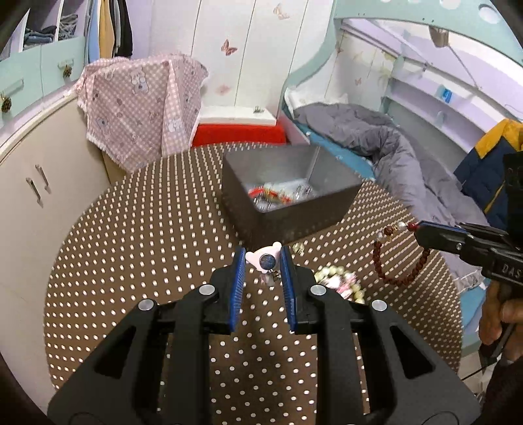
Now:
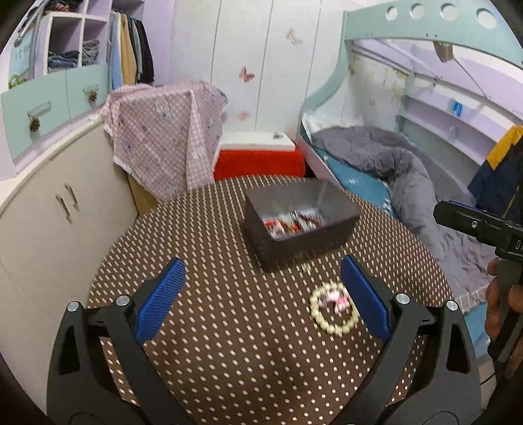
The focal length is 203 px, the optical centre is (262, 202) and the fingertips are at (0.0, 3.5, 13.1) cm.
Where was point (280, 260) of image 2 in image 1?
[266, 238]
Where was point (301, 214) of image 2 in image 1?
[290, 184]
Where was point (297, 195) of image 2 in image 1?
[285, 162]
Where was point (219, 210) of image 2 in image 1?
[193, 179]
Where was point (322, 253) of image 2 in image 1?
[316, 230]
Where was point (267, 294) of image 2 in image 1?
[251, 281]
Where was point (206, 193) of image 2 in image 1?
[178, 161]
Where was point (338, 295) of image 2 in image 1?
[339, 281]
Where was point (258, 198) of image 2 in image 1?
[240, 163]
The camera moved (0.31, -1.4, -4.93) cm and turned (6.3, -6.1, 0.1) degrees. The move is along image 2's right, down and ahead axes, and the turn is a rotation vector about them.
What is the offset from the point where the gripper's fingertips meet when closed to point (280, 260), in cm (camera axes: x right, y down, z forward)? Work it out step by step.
Match in image 1: (266, 238)
Lens distortion: small
With the camera's turn undone = (266, 238) rotated by (-6.3, 6.1, -0.1) degrees = (288, 262)
Shift in x = 288 - 280 = 8 px, too small to triangulate
Depth by eye ≈ 23.2 cm
Right of the camera ≈ 2.1 cm
Down from the camera ≈ 6.9 cm
Offset = (right, down, depth) - fingertips = (2.1, 6.9, 23.2) - (0.0, 3.5, 13.1) = (2.1, 3.4, 10.1) cm
Would closing now pinch that exact spot? no
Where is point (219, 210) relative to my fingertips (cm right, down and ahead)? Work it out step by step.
Match in image 1: (193, 179)
Lens distortion: small
With the camera's turn undone = (193, 179) rotated by (-6.3, 6.1, -0.1) degrees = (217, 202)
Shift in y = 202 - 210 = -8 px, too small to triangulate
Depth by eye ≈ 33.4 cm
Right of the camera = (x - centre x) · depth / focal length = (219 - 262) · 33.4 / 203 = -7.1 cm
Down from the camera = (y - centre y) · depth / focal length = (210 - 202) · 33.4 / 203 = 1.3 cm
Offset = (right, down, depth) - fingertips = (-7.1, 1.3, 33.4) - (0.0, 3.5, 13.1) = (-7.1, -2.2, 20.3) cm
Would closing now pinch that exact spot? no
